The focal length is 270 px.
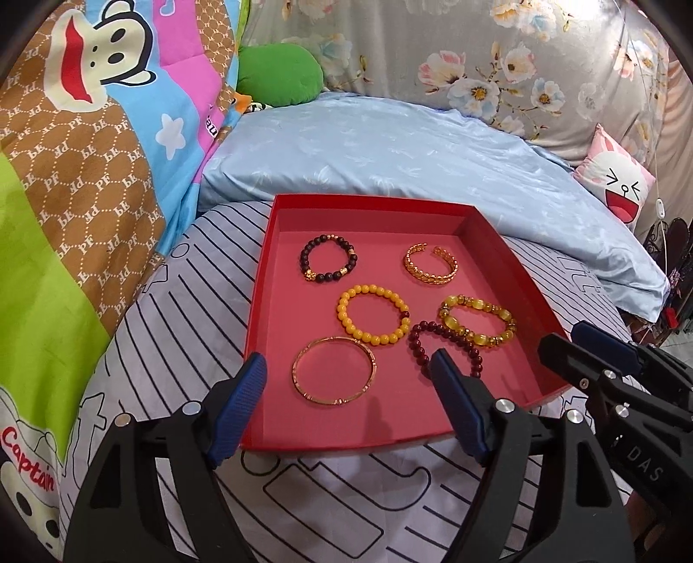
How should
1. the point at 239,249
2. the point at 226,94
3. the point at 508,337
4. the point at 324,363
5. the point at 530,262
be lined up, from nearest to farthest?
the point at 324,363, the point at 508,337, the point at 239,249, the point at 530,262, the point at 226,94

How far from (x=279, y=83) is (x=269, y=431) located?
2.974 feet

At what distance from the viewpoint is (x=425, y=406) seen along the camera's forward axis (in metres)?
0.17

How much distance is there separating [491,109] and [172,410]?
1284mm

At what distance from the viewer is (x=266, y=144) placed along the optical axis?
0.41 meters

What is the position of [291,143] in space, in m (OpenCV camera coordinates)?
(-0.095, -0.240, 0.413)

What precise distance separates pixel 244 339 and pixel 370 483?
142mm

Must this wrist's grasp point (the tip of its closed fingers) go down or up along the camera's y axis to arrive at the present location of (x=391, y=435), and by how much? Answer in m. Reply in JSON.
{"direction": "down", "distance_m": 0.069}

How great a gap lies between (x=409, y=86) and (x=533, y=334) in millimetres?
1025

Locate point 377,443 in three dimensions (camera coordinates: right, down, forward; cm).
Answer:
(1.5, 7.6, 10.9)

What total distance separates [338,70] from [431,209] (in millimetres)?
888

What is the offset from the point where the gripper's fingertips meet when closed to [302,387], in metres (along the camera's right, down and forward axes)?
(-0.030, 0.039, 0.044)

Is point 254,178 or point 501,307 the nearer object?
point 501,307

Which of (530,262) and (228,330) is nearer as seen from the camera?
(228,330)

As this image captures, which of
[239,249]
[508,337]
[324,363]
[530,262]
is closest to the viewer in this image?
[324,363]

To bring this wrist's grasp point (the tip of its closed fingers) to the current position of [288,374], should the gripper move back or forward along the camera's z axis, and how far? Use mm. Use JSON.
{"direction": "forward", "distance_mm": 50}

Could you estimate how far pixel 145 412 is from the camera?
13.7cm

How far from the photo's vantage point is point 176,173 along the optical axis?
0.899 ft

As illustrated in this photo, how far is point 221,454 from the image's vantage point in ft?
0.20

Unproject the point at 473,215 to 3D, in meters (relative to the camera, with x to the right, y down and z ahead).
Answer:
(0.158, -0.082, 0.299)

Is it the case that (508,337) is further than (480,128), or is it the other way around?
(480,128)

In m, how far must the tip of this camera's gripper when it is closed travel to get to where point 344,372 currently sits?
0.07

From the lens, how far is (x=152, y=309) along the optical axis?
0.661 ft

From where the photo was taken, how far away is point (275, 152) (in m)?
0.38

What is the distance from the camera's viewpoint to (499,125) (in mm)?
868

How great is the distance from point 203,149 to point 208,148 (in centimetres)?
1.7

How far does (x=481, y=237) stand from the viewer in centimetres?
28.5
